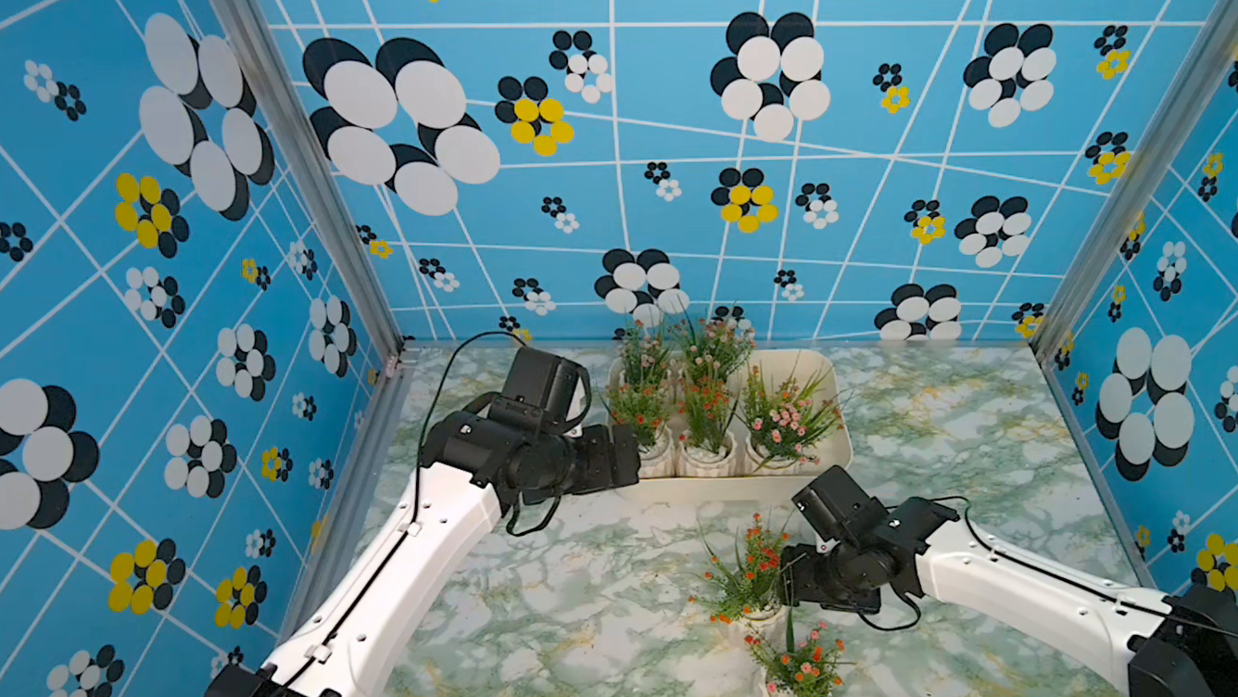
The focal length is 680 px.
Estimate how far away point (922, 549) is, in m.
0.590
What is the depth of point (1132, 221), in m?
1.026
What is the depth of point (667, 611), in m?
0.920
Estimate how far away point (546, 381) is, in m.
0.599
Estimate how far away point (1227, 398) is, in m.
0.862
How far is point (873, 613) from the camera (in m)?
0.790
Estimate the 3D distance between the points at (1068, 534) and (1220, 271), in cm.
39.7
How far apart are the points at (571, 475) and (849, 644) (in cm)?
45.7
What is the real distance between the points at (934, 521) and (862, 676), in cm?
34.3
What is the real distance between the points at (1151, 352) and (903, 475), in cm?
39.6
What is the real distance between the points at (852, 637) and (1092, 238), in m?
0.731
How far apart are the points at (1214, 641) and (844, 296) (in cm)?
80.8
